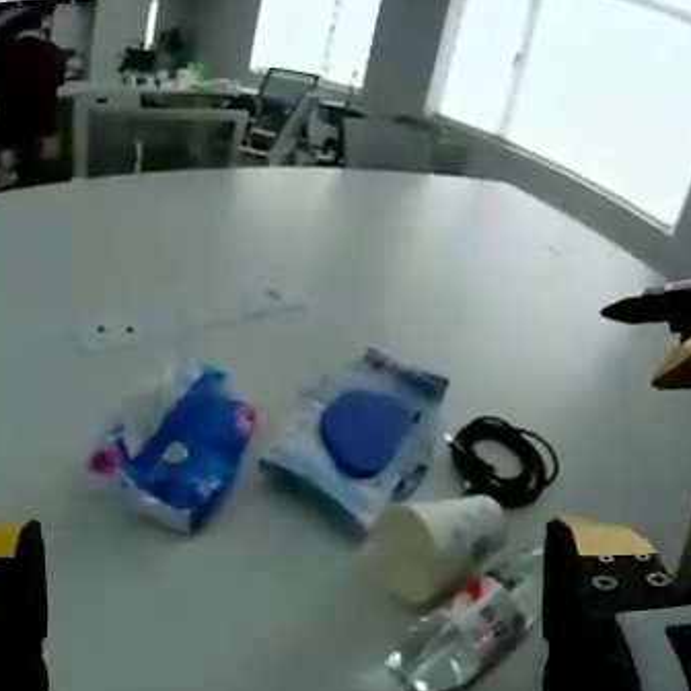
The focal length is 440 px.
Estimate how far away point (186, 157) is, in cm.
114.4
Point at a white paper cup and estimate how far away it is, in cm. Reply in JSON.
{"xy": [428, 543], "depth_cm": 24.4}
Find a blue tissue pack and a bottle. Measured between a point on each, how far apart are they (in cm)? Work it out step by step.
Blue tissue pack: at (350, 451), depth ≈ 35.0 cm
Bottle: at (465, 636), depth ≈ 20.4 cm
Gap in the image plane ≈ 10.5 cm
Depth gap = 35.0 - 20.4 = 14.6 cm
Total distance = √(gap in the image plane² + depth gap²) = √(10.5² + 14.6²) = 18.0 cm
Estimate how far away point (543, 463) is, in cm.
37.7
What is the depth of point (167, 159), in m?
1.120
